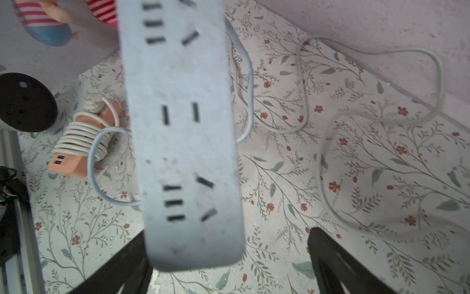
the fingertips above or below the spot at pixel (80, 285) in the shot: Above
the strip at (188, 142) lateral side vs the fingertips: Left
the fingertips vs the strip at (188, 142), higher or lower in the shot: Lower
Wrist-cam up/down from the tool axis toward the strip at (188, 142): Up
